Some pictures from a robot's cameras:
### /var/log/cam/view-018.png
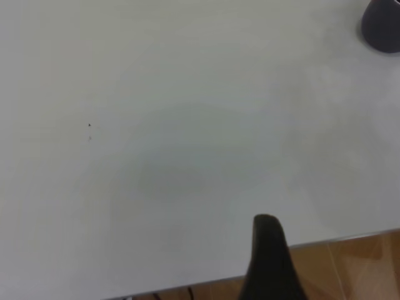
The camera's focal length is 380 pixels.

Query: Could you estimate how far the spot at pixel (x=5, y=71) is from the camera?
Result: roughly 58.1 centimeters
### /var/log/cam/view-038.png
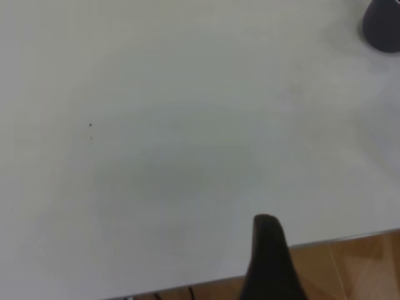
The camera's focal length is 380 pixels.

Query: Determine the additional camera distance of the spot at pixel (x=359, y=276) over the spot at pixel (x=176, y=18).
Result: roughly 78.1 centimeters
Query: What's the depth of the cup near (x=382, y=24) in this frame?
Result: roughly 57.4 centimeters
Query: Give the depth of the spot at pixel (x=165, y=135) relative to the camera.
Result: roughly 53.5 centimeters
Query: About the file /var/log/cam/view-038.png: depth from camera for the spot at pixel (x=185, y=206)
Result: roughly 49.2 centimeters
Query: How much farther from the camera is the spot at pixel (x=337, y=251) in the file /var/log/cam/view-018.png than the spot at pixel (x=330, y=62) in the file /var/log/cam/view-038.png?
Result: 85.7 centimeters
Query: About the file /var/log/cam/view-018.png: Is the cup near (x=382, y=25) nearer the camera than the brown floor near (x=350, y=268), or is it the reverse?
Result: the cup
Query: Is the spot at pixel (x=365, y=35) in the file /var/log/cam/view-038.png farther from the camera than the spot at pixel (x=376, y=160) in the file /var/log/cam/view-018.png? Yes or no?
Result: yes
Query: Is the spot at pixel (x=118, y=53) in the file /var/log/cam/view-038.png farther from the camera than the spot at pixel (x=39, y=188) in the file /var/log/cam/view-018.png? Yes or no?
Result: yes
